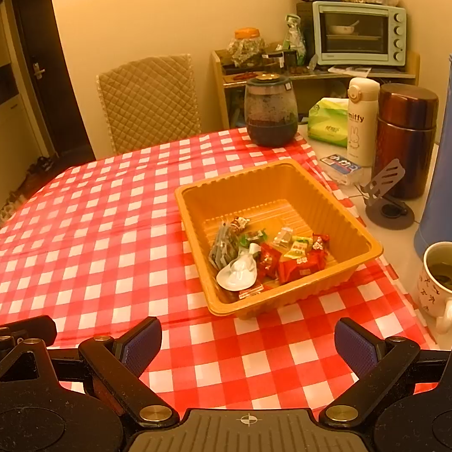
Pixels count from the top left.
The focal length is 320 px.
Query: need width of the orange plastic tray at (278, 194)
A) 21.5 centimeters
B) 44.4 centimeters
Result: A
Query: Where along the depth axis is the orange plastic tray at (278, 194), counting from the camera?
A) 55.9 centimeters
B) 111.3 centimeters
Result: A
Query: From this vantage point, how far off is the white bottle at (363, 91)?
A) 52.7 centimeters
B) 84.9 centimeters
Result: A
